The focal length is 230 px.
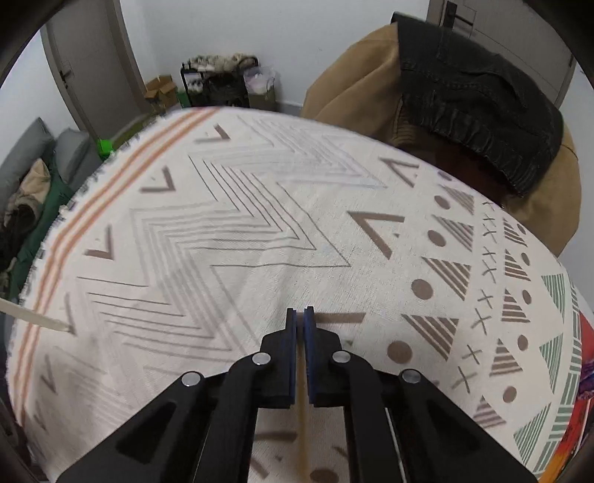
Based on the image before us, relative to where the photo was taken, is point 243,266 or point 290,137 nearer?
point 243,266

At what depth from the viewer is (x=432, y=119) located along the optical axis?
201 millimetres

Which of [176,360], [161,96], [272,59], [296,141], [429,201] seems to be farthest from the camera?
[161,96]

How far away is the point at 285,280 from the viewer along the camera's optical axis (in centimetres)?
14.3

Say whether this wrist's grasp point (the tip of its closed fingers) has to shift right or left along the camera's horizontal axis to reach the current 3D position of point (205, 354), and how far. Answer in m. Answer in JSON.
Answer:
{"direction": "left", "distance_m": 0.057}

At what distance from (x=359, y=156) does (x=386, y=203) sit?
6.0 centimetres

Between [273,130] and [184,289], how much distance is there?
18.5cm

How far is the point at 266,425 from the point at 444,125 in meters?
0.332

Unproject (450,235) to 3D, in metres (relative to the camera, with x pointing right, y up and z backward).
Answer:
(0.129, 0.016, -0.159)

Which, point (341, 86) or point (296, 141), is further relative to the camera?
point (341, 86)

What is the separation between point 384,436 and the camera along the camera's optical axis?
0.041 metres

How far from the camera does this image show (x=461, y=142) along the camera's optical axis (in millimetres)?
198

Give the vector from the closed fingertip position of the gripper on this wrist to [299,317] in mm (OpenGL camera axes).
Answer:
(0, 0, -2)

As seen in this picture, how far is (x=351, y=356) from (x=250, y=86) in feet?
5.317

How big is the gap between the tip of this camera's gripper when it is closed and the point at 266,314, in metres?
0.020

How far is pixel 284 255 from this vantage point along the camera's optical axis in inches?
5.93

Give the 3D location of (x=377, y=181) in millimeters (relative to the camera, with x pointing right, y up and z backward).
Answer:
(70, 64, -183)

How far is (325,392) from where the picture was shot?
6.4 centimetres

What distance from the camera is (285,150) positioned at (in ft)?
0.662

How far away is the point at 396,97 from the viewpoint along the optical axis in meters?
0.231

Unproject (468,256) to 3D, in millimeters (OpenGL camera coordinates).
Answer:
(143, -2, -151)

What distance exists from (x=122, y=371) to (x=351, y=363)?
6.07 inches

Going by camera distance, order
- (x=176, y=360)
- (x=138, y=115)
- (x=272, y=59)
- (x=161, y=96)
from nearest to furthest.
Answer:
(x=176, y=360)
(x=272, y=59)
(x=161, y=96)
(x=138, y=115)

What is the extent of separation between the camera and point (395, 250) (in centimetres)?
15.2

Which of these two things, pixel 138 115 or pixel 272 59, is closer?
pixel 272 59

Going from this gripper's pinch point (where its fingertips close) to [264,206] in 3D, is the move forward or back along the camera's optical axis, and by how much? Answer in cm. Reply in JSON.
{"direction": "forward", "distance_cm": 4.1}

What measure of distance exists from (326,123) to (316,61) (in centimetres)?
126.3
